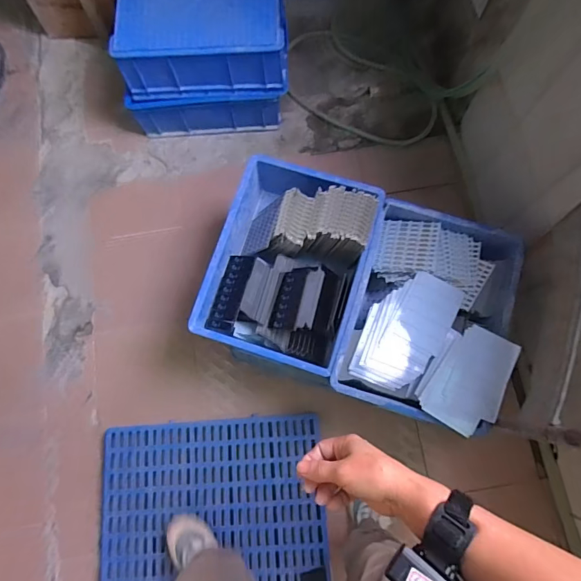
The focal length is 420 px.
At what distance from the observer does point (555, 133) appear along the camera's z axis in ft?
3.174

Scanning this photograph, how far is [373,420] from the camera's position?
1.235m

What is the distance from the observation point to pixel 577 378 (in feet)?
3.309

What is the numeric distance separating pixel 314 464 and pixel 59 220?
1.304 m

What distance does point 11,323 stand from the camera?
1.399m

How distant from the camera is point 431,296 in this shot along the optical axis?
96.2cm

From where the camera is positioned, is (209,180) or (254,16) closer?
(254,16)

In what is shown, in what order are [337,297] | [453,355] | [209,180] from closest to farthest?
1. [453,355]
2. [337,297]
3. [209,180]

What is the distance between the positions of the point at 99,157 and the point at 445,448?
1.450m

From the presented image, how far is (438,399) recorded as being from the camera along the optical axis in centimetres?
90.3

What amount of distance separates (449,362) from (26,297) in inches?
53.34

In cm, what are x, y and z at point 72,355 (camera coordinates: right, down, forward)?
(-67.1, 19.9, 129.0)

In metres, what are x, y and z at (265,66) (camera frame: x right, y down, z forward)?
(-0.068, -0.620, 1.159)

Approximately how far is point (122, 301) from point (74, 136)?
63.5 cm

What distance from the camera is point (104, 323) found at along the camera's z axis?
132.6cm

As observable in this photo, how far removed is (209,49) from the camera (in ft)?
3.714

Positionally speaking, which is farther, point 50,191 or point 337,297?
point 50,191

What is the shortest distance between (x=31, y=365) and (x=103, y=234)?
0.500 metres

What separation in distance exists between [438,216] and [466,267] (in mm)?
138

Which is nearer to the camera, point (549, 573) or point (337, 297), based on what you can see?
point (549, 573)

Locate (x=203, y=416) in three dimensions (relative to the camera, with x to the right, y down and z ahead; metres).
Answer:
(-0.252, 0.366, 1.217)

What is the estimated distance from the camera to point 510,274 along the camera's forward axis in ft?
3.248

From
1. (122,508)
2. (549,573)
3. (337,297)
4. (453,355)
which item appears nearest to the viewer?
(549,573)
